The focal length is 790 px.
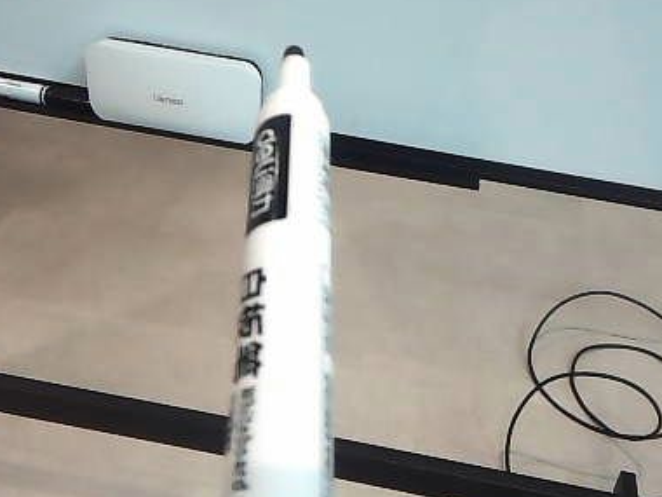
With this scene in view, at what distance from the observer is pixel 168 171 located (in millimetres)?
1936

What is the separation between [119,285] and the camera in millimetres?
1554

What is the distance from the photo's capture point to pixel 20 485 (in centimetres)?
114.8

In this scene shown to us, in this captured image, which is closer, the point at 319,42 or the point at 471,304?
the point at 319,42

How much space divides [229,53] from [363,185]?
1361mm

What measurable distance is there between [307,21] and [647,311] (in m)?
1.261

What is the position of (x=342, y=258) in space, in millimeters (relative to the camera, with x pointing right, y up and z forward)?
(24, -22, 1680)

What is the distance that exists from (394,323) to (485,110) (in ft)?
3.178

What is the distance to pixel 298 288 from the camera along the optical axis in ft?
0.382

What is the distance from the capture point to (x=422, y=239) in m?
1.768

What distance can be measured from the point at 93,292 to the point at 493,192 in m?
0.990

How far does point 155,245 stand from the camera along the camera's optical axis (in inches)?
66.05

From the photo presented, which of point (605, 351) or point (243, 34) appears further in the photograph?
point (605, 351)

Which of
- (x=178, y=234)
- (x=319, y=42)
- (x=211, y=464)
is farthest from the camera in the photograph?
(x=178, y=234)

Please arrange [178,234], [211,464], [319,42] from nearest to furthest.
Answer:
[319,42] < [211,464] < [178,234]

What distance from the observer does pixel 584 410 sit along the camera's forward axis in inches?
53.04

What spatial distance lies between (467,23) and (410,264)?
1153 mm

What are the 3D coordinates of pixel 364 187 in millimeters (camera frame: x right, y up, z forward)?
(83, 149, 1943)

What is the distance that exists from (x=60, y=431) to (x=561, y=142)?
0.960 metres

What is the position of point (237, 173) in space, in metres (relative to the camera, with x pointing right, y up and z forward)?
(-0.227, 0.182, 1.952)

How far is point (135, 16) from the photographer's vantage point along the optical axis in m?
0.592

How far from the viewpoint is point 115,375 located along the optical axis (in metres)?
1.344

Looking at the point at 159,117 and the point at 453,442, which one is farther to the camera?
the point at 453,442
